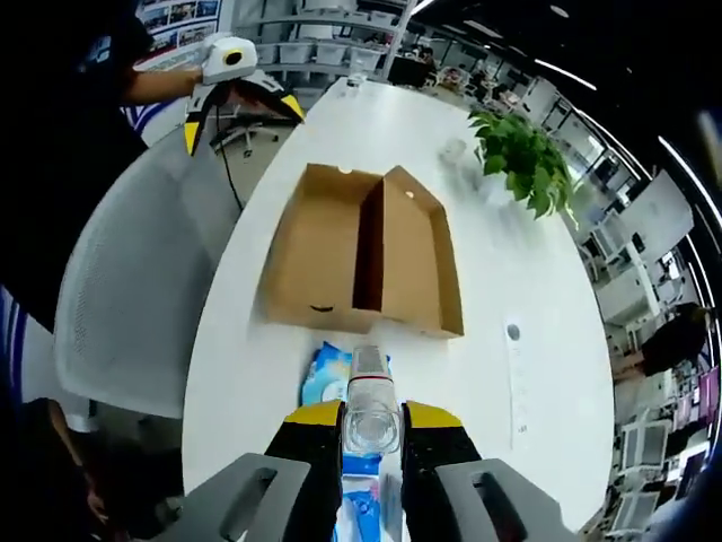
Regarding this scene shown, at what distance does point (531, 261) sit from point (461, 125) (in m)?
0.93

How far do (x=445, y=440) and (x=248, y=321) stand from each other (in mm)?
340

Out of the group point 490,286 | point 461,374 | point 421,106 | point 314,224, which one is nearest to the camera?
point 461,374

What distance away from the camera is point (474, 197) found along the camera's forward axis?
25.51 inches

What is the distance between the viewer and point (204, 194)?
13.10 inches

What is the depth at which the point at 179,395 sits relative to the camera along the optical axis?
9.76 inches

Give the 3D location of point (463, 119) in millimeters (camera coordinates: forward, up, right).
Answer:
(1121, 1057, 567)

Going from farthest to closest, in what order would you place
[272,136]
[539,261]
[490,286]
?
[272,136] → [539,261] → [490,286]

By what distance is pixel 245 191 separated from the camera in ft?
4.63

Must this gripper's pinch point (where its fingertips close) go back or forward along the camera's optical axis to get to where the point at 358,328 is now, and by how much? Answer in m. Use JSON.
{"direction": "forward", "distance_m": 0.209}

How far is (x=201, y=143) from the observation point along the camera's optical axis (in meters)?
0.28

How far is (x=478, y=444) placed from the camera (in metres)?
0.32

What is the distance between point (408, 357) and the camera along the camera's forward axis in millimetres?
372

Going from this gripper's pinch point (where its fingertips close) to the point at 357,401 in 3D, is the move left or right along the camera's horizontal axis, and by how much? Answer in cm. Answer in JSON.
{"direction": "left", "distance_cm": 1.8}

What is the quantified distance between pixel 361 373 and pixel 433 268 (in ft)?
1.12

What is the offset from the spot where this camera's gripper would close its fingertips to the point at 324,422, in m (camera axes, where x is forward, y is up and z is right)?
(-0.045, 0.003, -0.030)

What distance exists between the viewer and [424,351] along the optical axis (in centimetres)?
38.3

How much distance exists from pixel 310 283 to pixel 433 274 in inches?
8.79

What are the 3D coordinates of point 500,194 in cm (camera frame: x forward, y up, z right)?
(61.8, 29.3, 39.7)

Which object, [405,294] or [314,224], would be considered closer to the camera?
[405,294]

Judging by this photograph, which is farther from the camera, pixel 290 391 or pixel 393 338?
pixel 393 338

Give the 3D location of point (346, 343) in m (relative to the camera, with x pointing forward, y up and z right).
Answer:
(0.358, -0.083, -0.037)

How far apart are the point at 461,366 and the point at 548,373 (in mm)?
271

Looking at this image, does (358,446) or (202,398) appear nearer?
(358,446)

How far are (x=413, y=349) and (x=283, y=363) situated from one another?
0.675 feet

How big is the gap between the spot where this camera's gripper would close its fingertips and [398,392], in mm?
238

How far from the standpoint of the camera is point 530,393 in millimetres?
392
